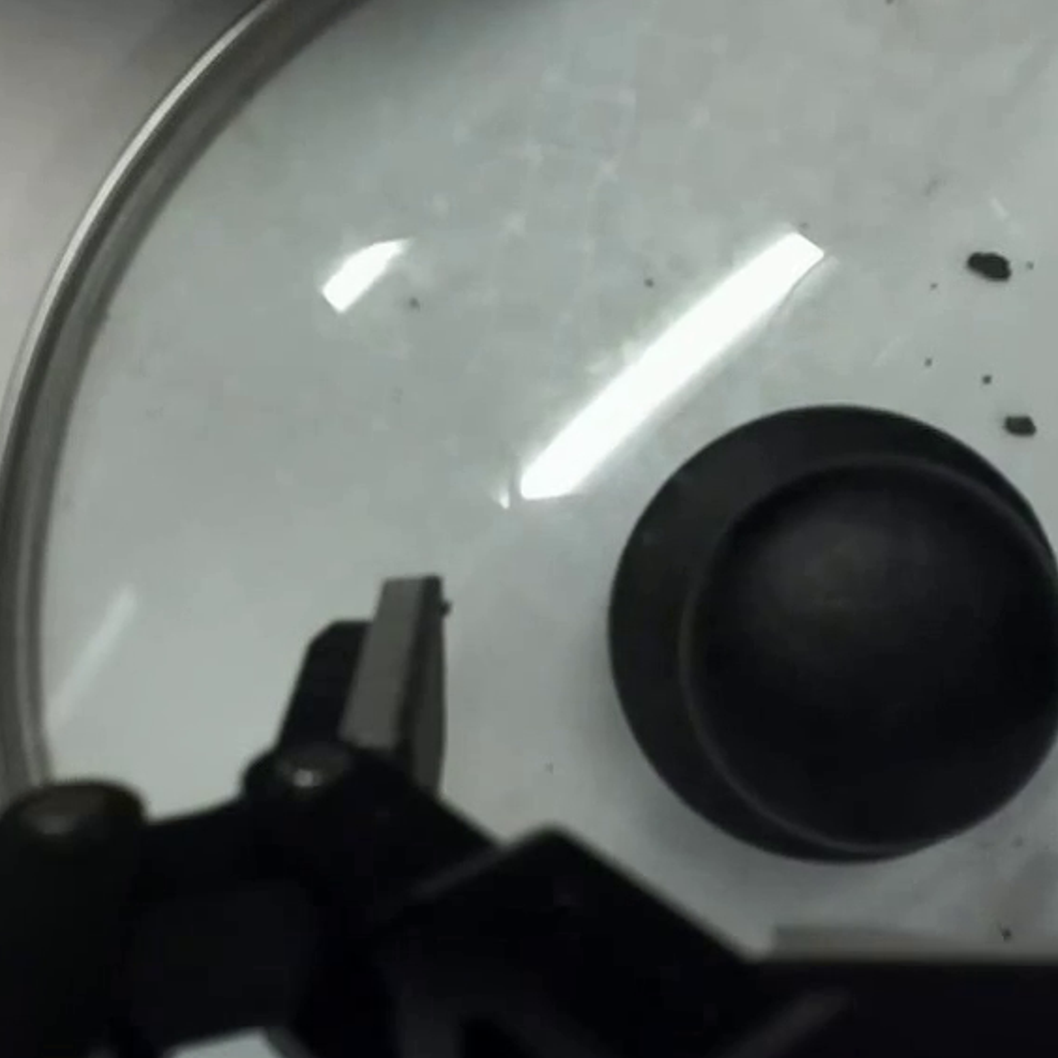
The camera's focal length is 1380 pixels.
**Width across the round black knob located at (841,614), please.**
About 5.6 cm

**Need the closer of the round black knob located at (841,614) and the lid located at (816,107) to the camera.**
The round black knob

